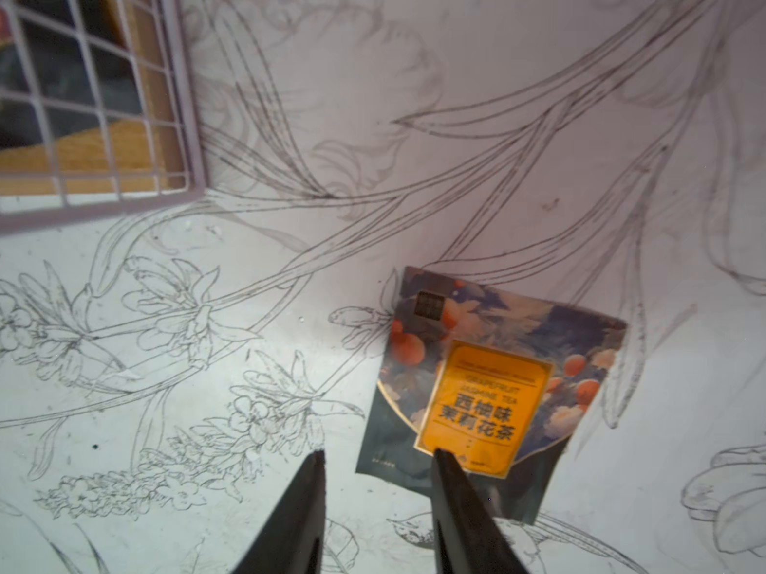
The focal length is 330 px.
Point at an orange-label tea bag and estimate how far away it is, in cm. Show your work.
Pixel: (489, 390)
Endpoints: (434, 388), (529, 425)
Size in the image = √((529 - 434)² + (425 - 388)²) = 102 px
True size ≈ 3.9 cm
Depth = focal length × true size / size in the image = 330 × 3.9 / 102 = 12.6 cm
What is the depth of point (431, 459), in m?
0.137
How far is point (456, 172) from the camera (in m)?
0.104
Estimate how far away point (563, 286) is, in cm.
11.3
